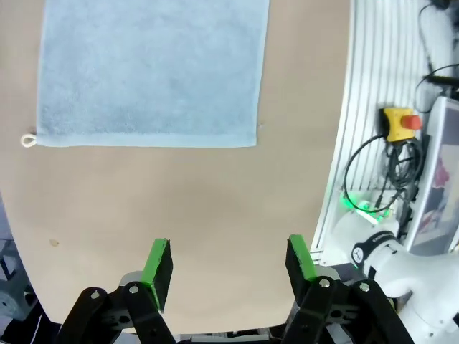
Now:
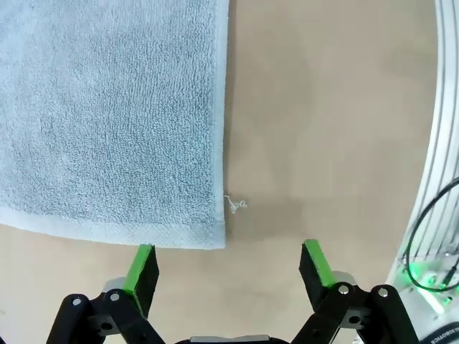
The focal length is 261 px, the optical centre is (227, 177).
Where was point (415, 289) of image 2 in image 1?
[355, 211]
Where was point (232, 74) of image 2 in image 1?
[263, 71]
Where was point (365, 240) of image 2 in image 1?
[316, 146]
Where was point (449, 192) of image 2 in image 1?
[369, 144]
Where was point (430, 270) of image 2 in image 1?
[364, 200]
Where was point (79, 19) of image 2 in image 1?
[198, 36]
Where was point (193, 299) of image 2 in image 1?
[235, 181]
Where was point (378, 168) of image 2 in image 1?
[319, 112]
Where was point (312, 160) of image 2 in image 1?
[292, 107]
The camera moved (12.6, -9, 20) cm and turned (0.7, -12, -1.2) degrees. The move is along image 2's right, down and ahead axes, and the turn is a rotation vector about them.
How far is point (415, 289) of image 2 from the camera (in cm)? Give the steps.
Match in image 1: (355, 211)
Lens distortion: too large to triangulate
Depth ≈ 33.7 cm
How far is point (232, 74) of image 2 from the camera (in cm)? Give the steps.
Match in image 1: (263, 71)
Lens distortion: too large to triangulate
Depth ≈ 13.9 cm
